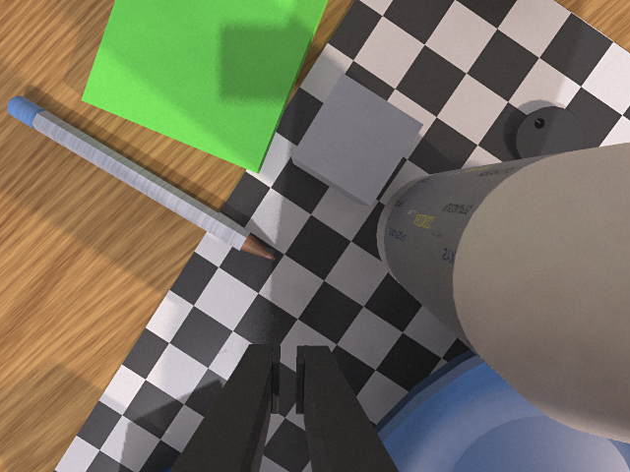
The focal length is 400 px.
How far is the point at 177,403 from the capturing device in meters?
0.167

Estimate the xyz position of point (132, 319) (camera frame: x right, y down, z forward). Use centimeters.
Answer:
(-7.7, 3.5, 16.3)

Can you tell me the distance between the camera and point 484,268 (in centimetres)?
6.8

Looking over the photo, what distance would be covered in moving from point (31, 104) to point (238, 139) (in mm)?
81

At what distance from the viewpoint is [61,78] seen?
0.153m

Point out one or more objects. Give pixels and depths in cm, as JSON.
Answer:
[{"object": "key", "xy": [548, 135], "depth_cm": 15.7}, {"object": "tile", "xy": [205, 70], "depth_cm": 14.6}, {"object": "block", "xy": [355, 142], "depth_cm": 12.8}, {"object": "bottle", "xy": [572, 281], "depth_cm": 5.5}, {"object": "pencil", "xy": [135, 175], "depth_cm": 14.9}]

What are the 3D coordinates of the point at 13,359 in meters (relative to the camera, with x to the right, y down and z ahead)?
(-0.130, 0.053, 0.164)

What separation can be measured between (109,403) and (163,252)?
70mm

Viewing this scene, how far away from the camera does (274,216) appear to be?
160 millimetres

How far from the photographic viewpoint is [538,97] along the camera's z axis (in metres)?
0.159

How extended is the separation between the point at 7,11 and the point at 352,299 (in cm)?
17.8

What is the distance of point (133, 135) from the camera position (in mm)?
156

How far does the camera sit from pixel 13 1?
149 millimetres

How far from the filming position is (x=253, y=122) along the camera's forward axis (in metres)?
0.148

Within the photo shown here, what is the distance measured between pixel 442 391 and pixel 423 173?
0.083m
